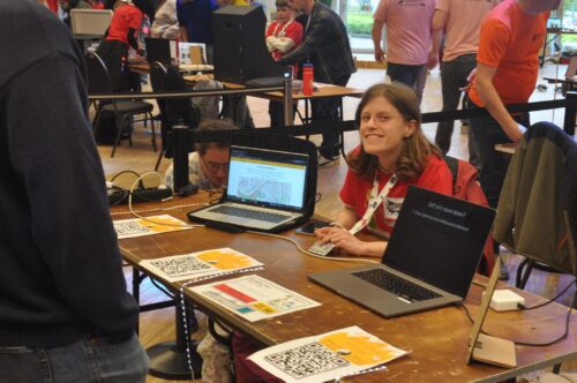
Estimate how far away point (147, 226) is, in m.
2.607
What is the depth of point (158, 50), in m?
7.326
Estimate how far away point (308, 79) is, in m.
5.562
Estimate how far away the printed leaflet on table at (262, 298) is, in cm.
193.6
